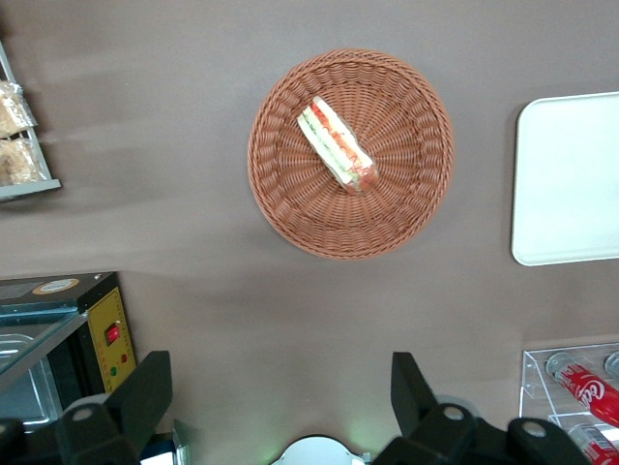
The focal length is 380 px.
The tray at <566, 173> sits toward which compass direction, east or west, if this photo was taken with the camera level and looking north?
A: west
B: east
B
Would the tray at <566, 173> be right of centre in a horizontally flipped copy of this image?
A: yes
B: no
B
